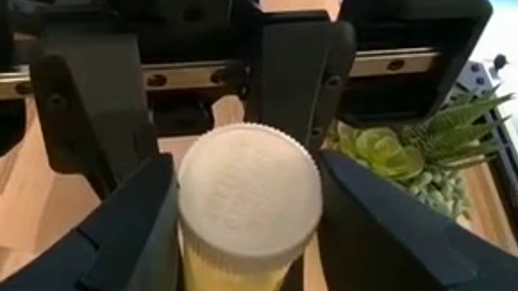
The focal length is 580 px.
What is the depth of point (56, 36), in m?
0.164
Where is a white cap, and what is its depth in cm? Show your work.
Location: (249, 174)
Opposite edges: (250, 124), (250, 272)
Span in pixels = 272 − 124 = 148 px
Real span ≈ 2.6 cm
Distance from the camera = focal length × real span / span in pixels = 580 × 2.6 / 148 = 10.2 cm
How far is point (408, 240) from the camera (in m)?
0.070
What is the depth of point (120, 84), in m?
0.150
